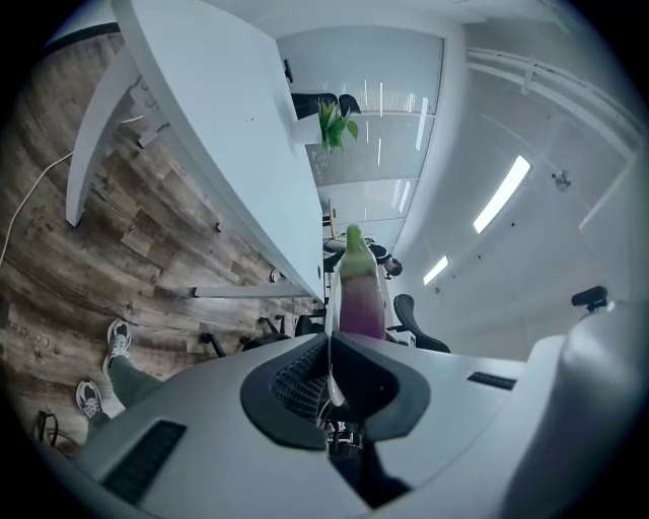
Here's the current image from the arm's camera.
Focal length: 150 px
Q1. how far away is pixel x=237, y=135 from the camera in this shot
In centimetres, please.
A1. About 16.6 cm.

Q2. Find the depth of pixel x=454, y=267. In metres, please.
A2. Approximately 3.037 m.

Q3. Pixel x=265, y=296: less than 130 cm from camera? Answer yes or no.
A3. yes

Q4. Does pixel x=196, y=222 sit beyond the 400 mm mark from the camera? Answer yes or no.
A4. yes

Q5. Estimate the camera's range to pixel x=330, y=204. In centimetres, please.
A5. Pixel x=330, y=204 sits about 272.9 cm away.

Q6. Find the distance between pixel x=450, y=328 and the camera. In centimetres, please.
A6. About 322.3 cm.

